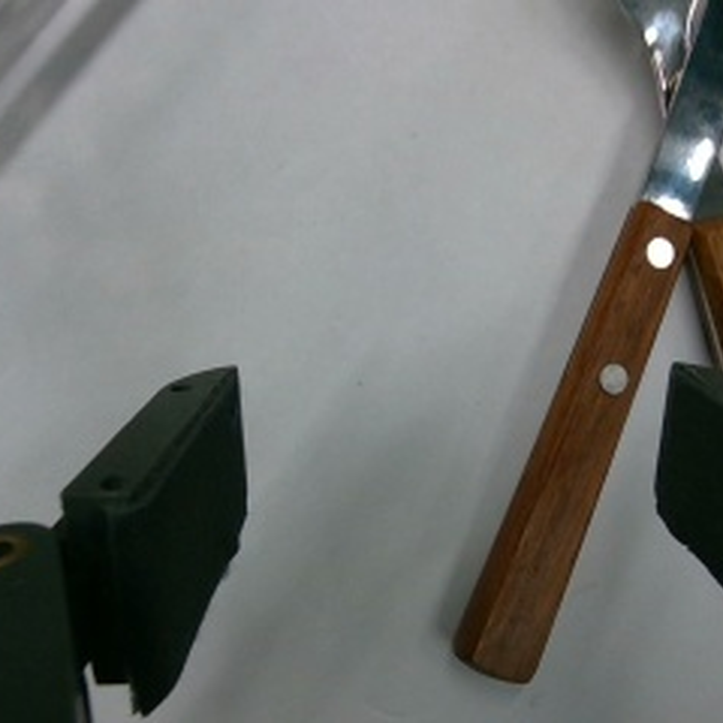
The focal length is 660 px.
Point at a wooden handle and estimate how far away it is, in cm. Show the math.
Pixel: (501, 640)
Edges: (488, 674), (661, 212)
Apparent span = √((661 - 488)² + (674 - 212)²) = 493 px
Real span ≈ 9.8 cm
Depth = focal length × real span / apparent span = 660 × 9.8 / 493 = 13.1 cm
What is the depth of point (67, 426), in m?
0.136
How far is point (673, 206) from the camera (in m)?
0.136
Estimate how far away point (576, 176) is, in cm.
14.5
